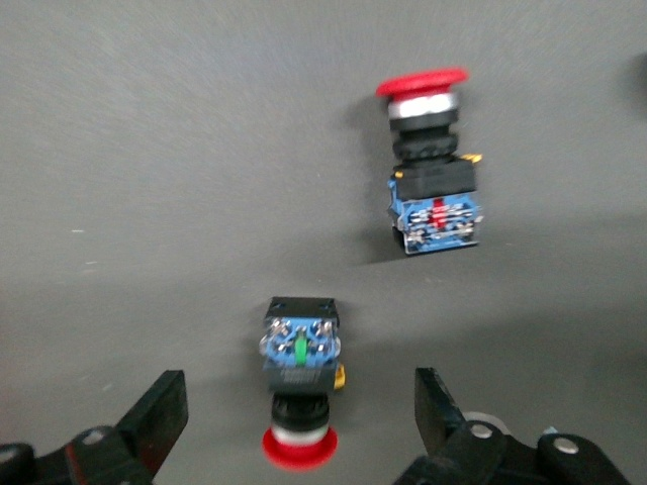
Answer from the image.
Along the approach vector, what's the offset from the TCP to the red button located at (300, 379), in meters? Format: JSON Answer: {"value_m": 0.02}
